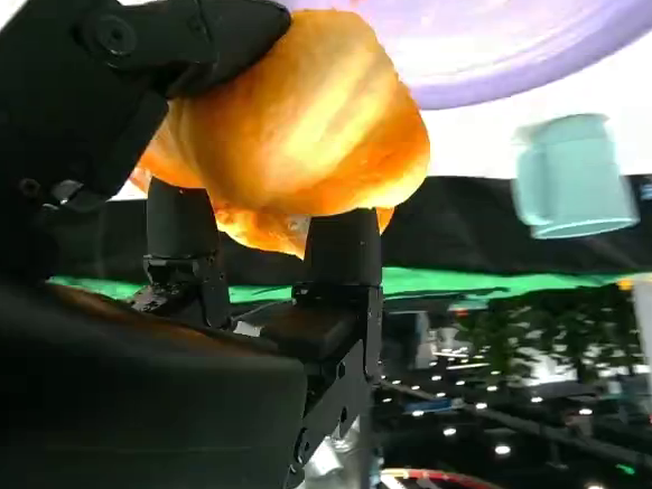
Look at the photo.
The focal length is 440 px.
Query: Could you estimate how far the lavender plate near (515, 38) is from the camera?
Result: ~24.8 centimeters
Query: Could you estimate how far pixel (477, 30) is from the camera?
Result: ~24.1 centimeters
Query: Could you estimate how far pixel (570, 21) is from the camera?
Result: ~23.7 centimeters
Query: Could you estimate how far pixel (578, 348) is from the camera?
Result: ~383.2 centimeters
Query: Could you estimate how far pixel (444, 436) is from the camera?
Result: ~463.9 centimeters
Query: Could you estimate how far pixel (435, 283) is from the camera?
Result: ~94.4 centimeters
